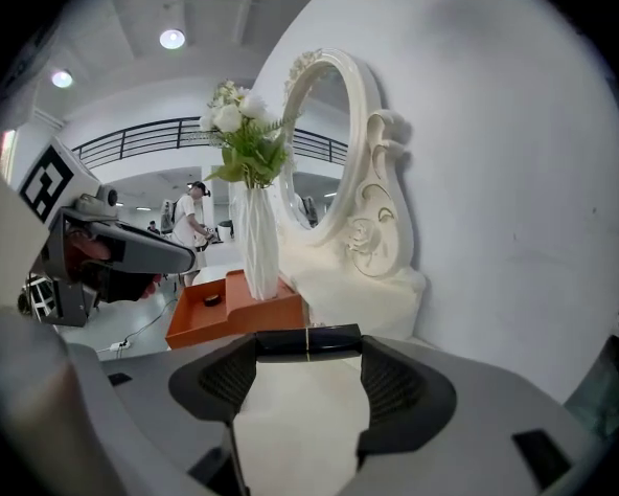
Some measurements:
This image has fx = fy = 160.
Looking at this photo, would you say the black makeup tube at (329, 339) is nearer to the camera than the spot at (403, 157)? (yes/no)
yes
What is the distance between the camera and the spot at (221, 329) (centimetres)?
22.4 cm
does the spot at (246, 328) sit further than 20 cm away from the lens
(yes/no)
yes
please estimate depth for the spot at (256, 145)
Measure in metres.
0.217 m
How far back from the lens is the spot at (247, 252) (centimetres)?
26.9 cm
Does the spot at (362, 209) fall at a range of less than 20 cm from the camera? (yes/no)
no
